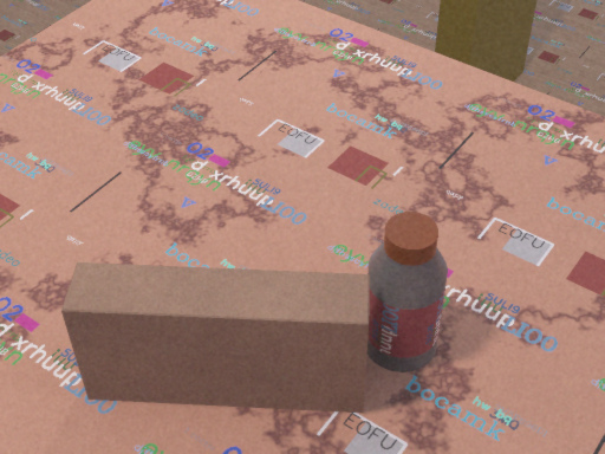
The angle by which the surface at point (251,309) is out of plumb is 90°.
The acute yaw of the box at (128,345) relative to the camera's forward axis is 86°.
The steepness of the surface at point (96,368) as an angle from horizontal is 90°.
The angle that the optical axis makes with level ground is 45°.
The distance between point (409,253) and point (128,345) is 17cm.
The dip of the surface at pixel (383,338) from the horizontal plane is 90°.
